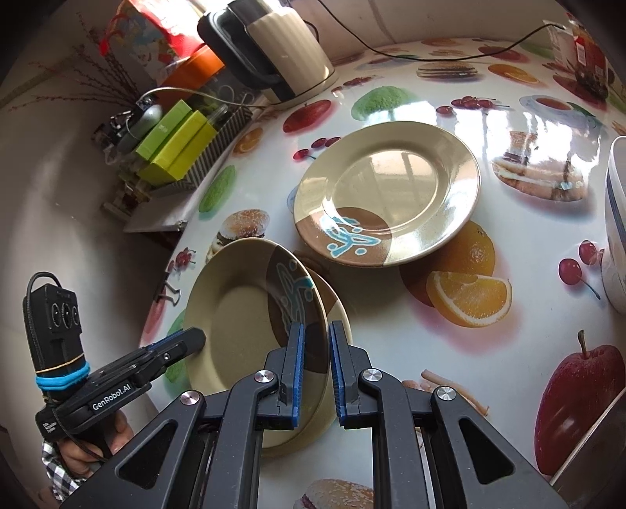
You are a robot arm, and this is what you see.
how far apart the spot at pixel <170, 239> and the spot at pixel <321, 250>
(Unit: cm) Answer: About 96.2cm
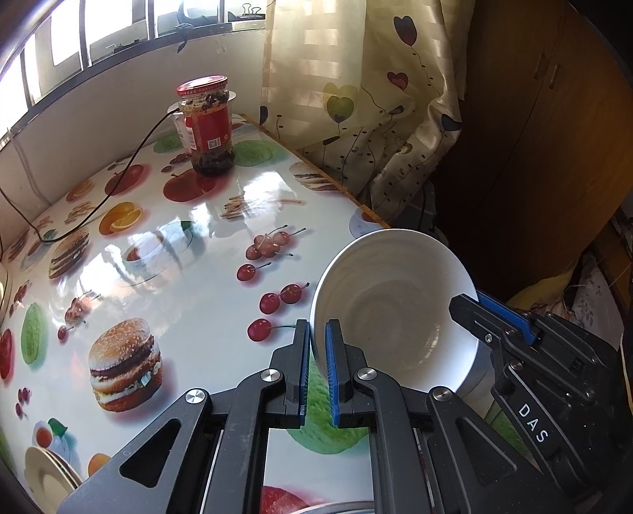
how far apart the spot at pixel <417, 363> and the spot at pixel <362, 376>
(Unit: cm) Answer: About 10.1cm
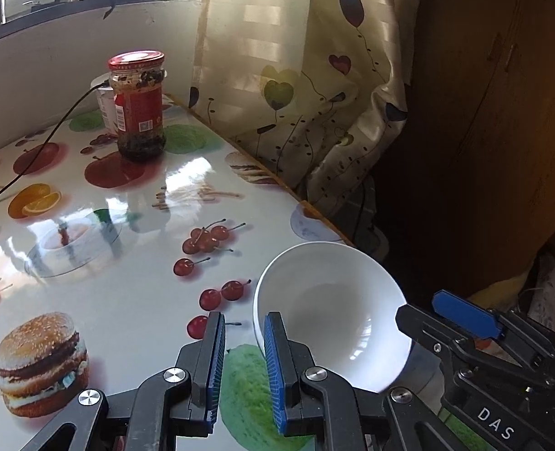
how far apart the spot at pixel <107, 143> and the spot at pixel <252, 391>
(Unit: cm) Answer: About 37.2cm
